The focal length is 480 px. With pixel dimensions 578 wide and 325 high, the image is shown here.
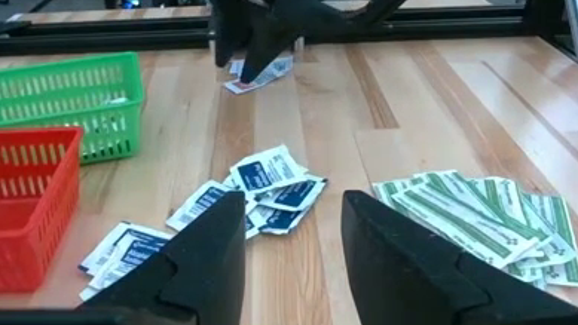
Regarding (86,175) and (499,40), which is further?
(499,40)

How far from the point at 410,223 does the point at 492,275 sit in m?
0.022

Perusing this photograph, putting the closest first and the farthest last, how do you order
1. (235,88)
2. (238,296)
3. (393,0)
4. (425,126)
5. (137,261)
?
(238,296)
(137,261)
(425,126)
(235,88)
(393,0)

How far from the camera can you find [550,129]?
1.443ft

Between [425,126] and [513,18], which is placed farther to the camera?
[513,18]

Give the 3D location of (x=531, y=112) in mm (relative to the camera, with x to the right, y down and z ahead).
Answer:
(226, -48, 466)

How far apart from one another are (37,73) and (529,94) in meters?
0.484

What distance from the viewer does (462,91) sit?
19.80 inches

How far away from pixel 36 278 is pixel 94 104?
0.731 feet

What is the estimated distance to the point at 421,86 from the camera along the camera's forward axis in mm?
514

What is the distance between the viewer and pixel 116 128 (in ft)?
1.270

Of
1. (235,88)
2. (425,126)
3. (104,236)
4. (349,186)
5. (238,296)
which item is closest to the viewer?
(238,296)

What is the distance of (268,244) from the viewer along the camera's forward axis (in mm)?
322

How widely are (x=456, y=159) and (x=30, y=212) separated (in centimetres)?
33.5

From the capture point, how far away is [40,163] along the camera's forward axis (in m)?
0.342

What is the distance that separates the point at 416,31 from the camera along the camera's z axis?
0.624m

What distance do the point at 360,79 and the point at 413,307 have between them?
474 mm

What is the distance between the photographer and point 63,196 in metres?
0.311

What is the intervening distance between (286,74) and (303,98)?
6.3 centimetres

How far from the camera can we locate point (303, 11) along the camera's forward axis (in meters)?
0.420

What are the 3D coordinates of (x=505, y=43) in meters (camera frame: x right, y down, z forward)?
(0.269, -0.149, 0.611)

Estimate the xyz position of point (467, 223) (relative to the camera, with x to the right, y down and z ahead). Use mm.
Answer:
(116, 39, 326)

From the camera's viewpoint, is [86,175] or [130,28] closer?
[86,175]
